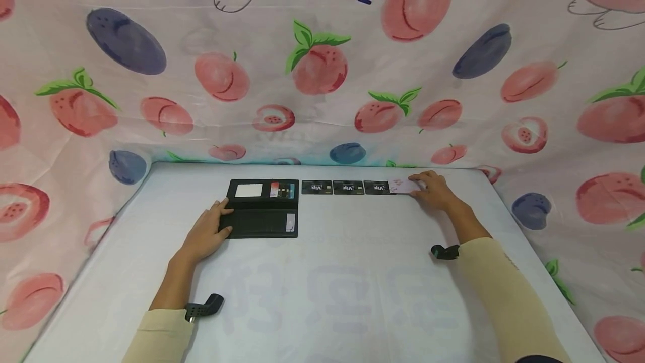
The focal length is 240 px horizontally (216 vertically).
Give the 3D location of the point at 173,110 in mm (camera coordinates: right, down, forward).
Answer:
(-303, -164, 496)

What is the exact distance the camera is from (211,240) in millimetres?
499

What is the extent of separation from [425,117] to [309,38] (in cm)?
33.1

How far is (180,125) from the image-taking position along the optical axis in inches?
20.62

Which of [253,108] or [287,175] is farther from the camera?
[287,175]

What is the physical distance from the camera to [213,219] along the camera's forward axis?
0.536 m

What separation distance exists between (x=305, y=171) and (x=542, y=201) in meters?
0.584

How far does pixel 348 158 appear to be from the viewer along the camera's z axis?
2.267 feet

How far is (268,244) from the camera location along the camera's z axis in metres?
0.554

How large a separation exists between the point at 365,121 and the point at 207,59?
335 millimetres

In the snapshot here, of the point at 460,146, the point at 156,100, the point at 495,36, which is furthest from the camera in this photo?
the point at 460,146

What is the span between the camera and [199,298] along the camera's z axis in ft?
1.514

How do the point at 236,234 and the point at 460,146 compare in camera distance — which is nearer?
the point at 236,234

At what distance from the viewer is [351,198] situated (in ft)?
2.138

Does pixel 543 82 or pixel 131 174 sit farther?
pixel 131 174

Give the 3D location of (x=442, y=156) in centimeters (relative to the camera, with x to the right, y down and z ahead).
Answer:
(35.1, -8.2, 70.1)

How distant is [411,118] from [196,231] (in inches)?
21.61

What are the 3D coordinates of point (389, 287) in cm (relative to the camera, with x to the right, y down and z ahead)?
(14.1, 24.2, 50.2)

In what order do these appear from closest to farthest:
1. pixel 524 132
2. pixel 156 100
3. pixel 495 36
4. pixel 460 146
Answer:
1. pixel 495 36
2. pixel 156 100
3. pixel 524 132
4. pixel 460 146

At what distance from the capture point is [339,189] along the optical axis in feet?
2.203

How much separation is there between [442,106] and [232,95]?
453 mm

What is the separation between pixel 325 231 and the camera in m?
0.583

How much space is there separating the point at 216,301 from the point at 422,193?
1.730 feet
